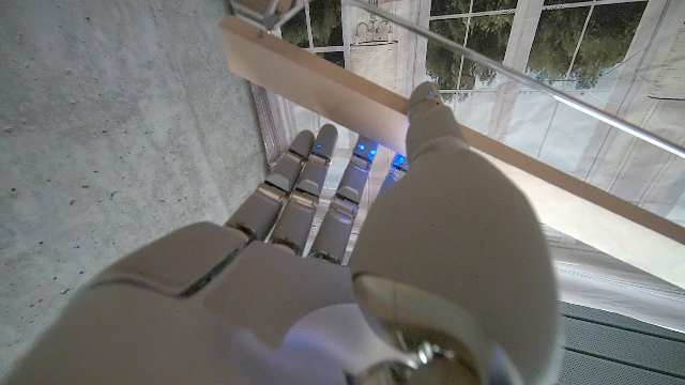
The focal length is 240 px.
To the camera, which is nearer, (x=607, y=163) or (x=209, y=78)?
(x=607, y=163)

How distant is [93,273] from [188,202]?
0.216m

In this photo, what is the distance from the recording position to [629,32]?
0.411m

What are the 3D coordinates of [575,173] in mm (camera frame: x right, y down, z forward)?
(515, -56, 536)

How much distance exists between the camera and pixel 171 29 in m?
0.515

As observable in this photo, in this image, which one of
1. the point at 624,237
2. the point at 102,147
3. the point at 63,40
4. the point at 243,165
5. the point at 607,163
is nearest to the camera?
the point at 624,237

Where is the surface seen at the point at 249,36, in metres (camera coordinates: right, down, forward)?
(-0.054, -0.085, 0.133)

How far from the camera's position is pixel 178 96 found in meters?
0.545

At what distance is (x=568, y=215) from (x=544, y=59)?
19.19 inches

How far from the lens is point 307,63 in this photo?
13.3cm

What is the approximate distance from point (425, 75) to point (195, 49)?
0.547 m

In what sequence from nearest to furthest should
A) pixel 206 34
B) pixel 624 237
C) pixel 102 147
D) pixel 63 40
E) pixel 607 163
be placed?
pixel 624 237
pixel 63 40
pixel 102 147
pixel 607 163
pixel 206 34

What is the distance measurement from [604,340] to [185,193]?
2010mm

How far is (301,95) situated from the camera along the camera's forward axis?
14.5 cm

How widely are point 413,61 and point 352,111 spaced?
1.586 feet

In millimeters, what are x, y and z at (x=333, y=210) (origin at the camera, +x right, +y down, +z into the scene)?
(-7, 5, 133)

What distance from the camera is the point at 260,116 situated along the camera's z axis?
2.440 ft

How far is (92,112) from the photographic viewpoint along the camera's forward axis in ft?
1.338

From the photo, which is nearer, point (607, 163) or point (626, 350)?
point (607, 163)

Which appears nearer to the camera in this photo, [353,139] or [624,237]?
[624,237]

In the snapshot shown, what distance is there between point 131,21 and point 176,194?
320 mm

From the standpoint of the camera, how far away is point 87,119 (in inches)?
15.86

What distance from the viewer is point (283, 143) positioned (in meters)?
0.771
